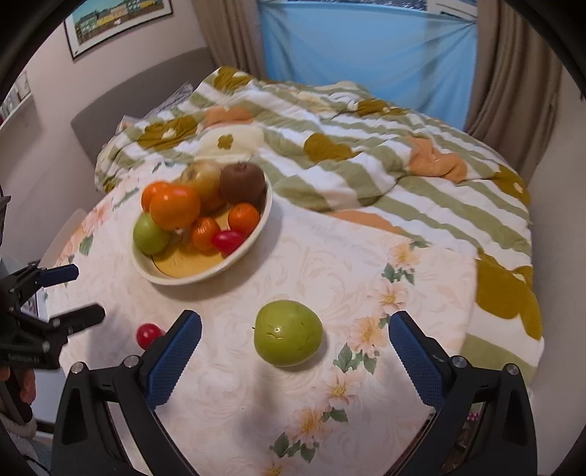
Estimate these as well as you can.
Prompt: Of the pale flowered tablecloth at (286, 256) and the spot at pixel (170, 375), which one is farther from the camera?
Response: the pale flowered tablecloth at (286, 256)

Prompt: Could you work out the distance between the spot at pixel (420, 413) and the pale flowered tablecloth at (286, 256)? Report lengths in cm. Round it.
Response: 21 centimetres

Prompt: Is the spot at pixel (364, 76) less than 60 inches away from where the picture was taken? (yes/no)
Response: yes

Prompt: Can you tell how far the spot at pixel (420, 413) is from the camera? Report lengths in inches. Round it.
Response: 5 inches

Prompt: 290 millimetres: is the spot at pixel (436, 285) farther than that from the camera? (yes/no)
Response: no

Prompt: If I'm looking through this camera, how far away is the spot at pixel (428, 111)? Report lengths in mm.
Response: 933 millimetres

